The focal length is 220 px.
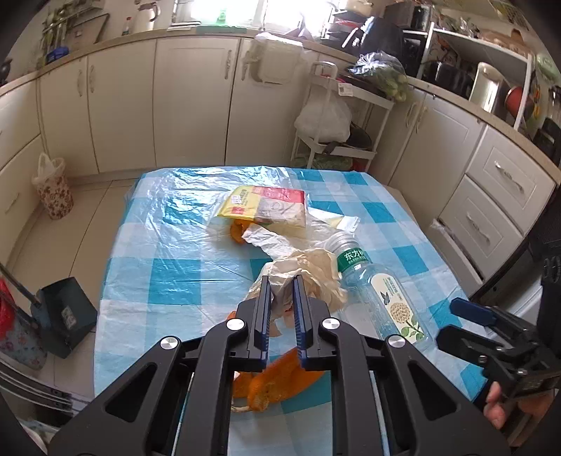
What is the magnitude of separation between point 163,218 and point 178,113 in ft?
2.725

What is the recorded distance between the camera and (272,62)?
0.673 meters

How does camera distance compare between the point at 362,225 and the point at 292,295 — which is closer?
the point at 292,295

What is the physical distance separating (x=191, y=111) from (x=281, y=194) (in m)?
0.829

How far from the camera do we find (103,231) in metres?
0.715

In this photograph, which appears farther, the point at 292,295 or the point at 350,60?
the point at 350,60

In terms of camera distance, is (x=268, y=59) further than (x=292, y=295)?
Yes

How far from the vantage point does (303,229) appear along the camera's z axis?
275 millimetres

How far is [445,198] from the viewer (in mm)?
667

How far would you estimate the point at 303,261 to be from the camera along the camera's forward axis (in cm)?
14.3

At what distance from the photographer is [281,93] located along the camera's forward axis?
34.03 inches

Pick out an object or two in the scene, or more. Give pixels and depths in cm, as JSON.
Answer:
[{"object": "crumpled off-white tissue wad", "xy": [312, 274], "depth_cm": 13.8}]

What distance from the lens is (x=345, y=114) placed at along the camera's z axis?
2.574ft

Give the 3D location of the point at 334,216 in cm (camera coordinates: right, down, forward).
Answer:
(8.1, -1.7, 30.7)

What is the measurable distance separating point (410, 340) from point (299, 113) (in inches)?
41.10

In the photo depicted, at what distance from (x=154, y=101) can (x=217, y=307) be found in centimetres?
99.8

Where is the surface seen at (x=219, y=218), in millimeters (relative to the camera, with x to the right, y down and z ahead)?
(-79, -13, 282)

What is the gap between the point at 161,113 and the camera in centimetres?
79.8
